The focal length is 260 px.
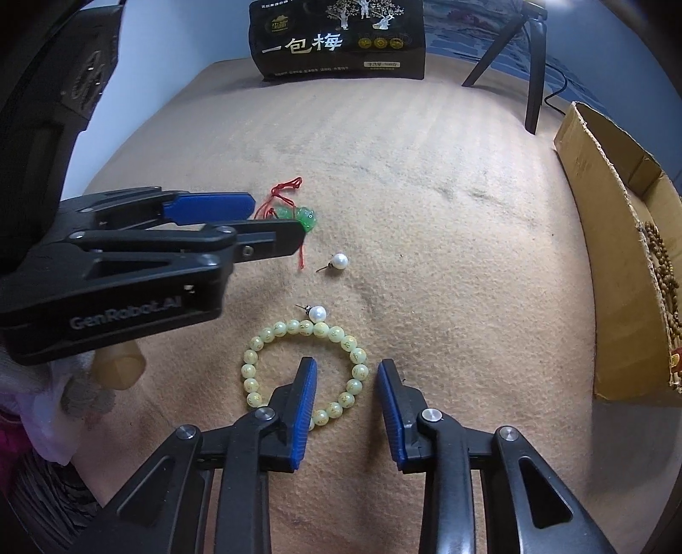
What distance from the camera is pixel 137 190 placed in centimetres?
11.0

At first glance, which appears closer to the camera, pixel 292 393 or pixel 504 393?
pixel 292 393

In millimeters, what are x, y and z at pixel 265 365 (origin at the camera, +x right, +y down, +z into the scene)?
(-40, 36, 129)

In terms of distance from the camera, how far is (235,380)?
0.128m

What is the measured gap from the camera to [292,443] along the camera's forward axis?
0.065 meters

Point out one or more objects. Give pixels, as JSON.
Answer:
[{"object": "pale yellow bead bracelet", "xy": [306, 328]}]

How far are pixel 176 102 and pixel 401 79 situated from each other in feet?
1.450

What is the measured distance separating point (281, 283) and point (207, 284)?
0.080 metres

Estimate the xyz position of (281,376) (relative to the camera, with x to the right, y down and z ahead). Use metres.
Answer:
(-0.031, 0.041, 0.126)

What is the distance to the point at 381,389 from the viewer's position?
0.334 feet

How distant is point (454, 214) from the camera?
0.496 ft

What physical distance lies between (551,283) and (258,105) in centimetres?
35.3

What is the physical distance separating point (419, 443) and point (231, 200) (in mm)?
155

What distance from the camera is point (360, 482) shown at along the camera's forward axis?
0.102m

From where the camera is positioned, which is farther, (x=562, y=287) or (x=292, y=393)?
(x=562, y=287)

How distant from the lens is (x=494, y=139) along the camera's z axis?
18.3 cm

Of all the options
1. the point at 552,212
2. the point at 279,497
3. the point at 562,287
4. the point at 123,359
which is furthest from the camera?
the point at 552,212

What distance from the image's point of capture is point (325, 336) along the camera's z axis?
5.06 inches
